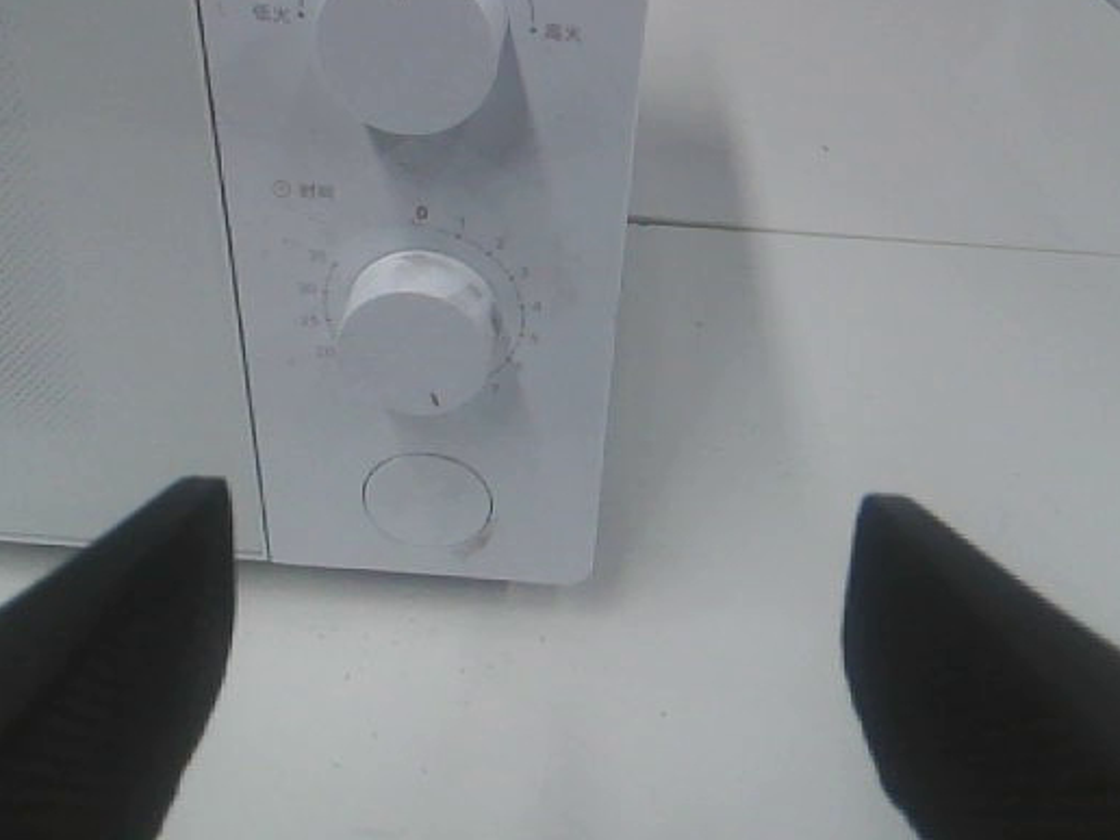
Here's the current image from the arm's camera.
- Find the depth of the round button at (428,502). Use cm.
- approximately 29.5 cm
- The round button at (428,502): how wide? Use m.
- approximately 0.034 m
